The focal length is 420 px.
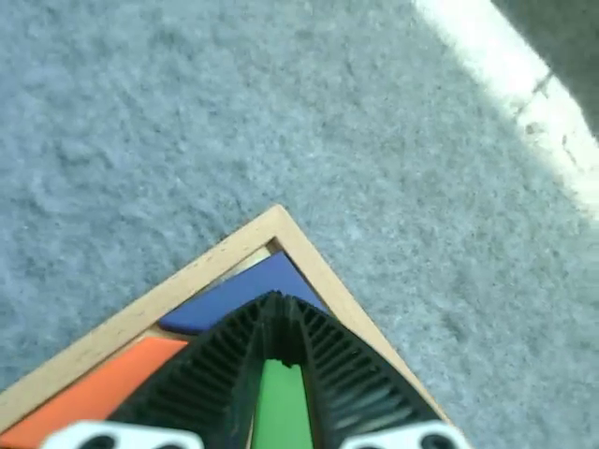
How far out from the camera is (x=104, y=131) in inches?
6.10

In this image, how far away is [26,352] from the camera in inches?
5.15

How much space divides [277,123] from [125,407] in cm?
12.3

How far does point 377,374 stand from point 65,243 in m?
0.112

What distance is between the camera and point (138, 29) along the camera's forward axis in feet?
0.554

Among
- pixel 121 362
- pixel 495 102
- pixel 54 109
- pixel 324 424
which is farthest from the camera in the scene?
pixel 495 102

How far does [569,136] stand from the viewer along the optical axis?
0.217m

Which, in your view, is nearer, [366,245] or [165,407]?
[165,407]

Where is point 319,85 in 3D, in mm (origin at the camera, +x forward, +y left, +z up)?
(185, -4, 61)

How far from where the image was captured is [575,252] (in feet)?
0.646

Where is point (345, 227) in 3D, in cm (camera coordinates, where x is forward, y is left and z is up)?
(17.0, -1.4, -0.1)

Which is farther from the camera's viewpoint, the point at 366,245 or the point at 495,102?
the point at 495,102

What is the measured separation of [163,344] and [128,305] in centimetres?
2.0

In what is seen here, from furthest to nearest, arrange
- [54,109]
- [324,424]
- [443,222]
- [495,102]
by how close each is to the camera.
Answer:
1. [495,102]
2. [443,222]
3. [54,109]
4. [324,424]

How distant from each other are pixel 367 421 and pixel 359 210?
10.4 cm

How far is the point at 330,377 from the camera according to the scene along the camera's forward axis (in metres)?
0.091

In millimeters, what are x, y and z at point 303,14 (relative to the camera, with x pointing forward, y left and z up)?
(193, 3, 96)

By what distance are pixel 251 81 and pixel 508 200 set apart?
0.416 ft

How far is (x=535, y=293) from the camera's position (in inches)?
7.29

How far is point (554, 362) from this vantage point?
0.178 metres

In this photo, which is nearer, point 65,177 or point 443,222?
point 65,177

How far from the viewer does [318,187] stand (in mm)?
172

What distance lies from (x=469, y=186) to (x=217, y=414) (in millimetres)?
152
